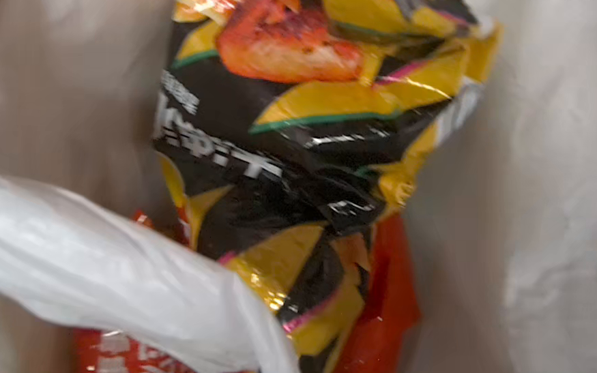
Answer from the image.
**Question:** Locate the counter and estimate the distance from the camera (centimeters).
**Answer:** This photo doesn't show any counter.

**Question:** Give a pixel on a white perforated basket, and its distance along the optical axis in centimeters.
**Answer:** I don't see any white perforated basket in this image.

**Question:** What's nearer the camera in this picture, point (14, 213) or point (553, 268)?
**Answer:** It's point (14, 213).

**Question:** Estimate how far from the lens the dark packet at (321, 58) is.
**Answer:** Its depth is about 14.8 centimetres.

